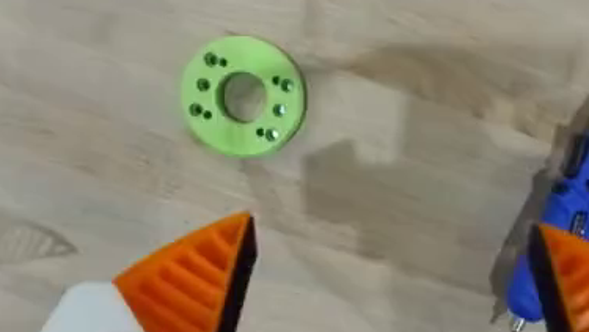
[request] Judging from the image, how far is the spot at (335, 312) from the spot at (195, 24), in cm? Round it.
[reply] Looks like 25 cm.
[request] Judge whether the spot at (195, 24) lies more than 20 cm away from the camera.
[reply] Yep.
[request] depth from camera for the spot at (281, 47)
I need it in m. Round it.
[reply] About 0.45 m from the camera.
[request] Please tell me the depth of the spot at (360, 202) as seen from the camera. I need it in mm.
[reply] Roughly 460 mm from the viewpoint.
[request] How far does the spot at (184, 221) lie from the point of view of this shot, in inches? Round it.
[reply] Close to 19 in.
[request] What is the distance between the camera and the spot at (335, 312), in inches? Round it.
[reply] 19 in from the camera.
